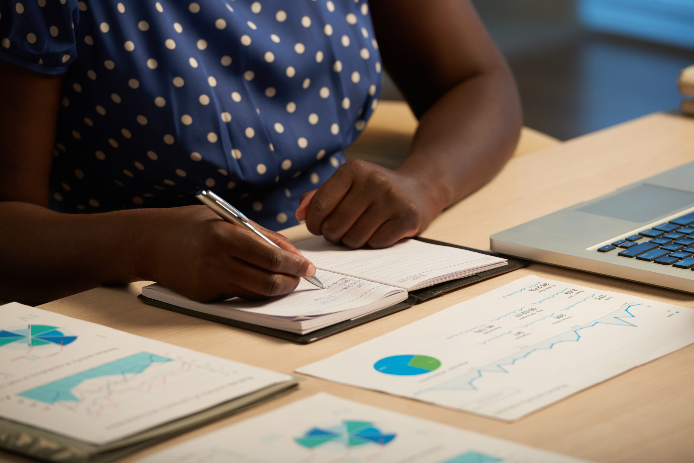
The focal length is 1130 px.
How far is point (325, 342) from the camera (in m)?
0.74
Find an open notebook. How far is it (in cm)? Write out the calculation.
Location: (345, 284)
Edges: (142, 295), (503, 259)
Span in pixels = √((503 - 142)² + (295 - 259)²) = 363 px
Actual span ≈ 26.3 cm
Depth = focal length × actual span / span in pixels = 1130 × 26.3 / 363 = 81.9 cm
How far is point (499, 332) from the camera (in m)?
0.74
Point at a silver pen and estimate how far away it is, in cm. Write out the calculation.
Location: (238, 220)
Edges: (199, 191), (324, 286)
Span in pixels = √((324 - 199)² + (286 - 191)²) = 157 px
Actual span ≈ 11.2 cm
Depth = focal length × actual span / span in pixels = 1130 × 11.2 / 157 = 80.6 cm
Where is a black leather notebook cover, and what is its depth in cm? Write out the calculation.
Location: (362, 318)
Edges: (140, 299), (526, 263)
Span in pixels = √((526 - 140)² + (299 - 263)²) = 388 px
Actual span ≈ 27.1 cm
Depth = focal length × actual span / span in pixels = 1130 × 27.1 / 388 = 78.9 cm
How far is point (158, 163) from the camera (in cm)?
100.9
